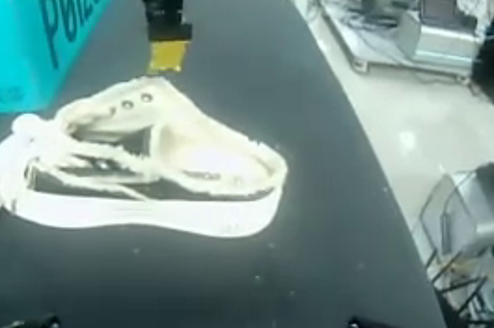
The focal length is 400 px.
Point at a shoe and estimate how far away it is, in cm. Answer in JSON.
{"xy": [90, 179], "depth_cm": 29.2}
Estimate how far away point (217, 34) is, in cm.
58.2
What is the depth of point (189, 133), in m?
0.33
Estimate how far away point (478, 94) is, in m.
1.62
